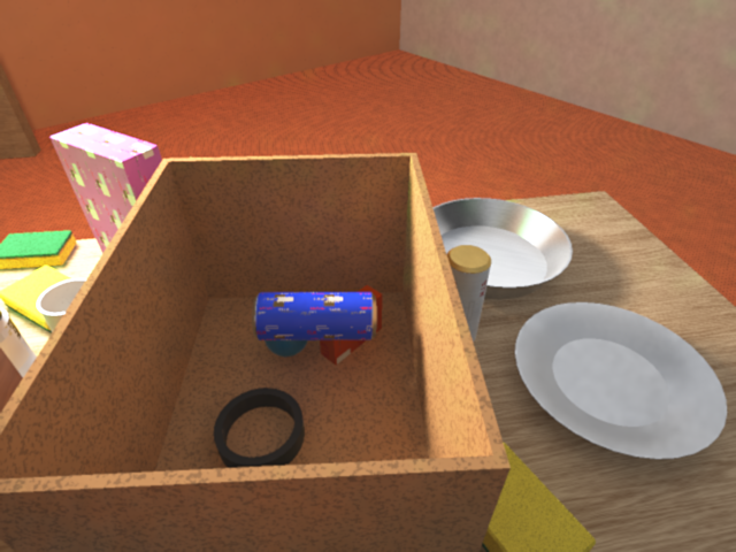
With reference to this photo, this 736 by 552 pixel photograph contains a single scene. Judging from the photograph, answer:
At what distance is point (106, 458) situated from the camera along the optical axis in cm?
39.2

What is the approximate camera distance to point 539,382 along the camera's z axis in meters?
0.559

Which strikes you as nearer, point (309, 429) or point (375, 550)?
point (375, 550)

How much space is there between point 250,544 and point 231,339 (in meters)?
0.348

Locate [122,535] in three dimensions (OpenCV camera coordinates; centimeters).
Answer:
(-15.0, 15.9, 28.8)

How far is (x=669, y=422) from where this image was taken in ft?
1.720

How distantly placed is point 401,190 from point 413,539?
39.6 centimetres

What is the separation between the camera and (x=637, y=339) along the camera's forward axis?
0.617 m

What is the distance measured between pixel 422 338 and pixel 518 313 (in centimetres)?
21.9

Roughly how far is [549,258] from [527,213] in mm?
96

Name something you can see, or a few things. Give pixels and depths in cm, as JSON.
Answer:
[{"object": "plate", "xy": [621, 380], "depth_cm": 57.4}, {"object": "sponge", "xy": [36, 248], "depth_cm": 74.5}, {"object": "pan", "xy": [507, 242], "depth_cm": 79.7}]

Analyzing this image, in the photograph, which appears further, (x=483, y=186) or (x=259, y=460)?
(x=483, y=186)

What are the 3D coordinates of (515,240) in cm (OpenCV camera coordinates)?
(25.1, -6.0, 80.0)

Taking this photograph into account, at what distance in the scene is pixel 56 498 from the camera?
25.6 cm

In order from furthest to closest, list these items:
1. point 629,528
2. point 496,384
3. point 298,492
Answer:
point 496,384
point 629,528
point 298,492

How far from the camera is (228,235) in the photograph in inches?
24.40

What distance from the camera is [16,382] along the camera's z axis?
482mm

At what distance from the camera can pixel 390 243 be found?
0.641 m
